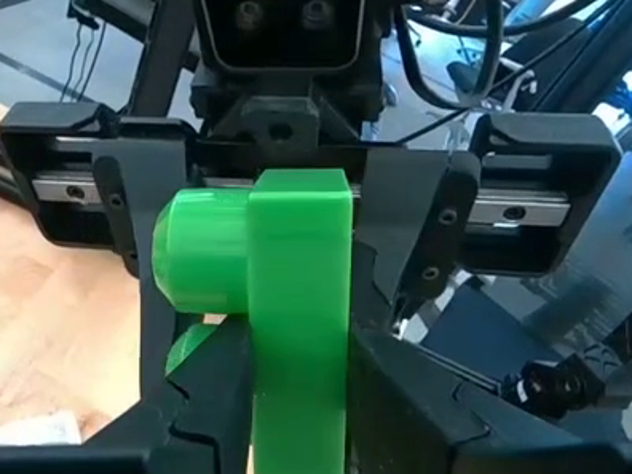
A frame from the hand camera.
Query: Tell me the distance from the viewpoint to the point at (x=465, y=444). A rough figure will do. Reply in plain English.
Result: Its depth is about 6 centimetres.
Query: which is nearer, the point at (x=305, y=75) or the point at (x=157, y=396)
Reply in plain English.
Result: the point at (x=157, y=396)
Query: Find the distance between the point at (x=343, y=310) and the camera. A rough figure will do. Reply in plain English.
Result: Depth: 10 centimetres.
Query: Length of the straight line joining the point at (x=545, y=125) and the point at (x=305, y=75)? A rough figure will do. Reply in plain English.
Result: ~7 centimetres
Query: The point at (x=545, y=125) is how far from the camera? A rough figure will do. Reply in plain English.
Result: That's 15 centimetres.
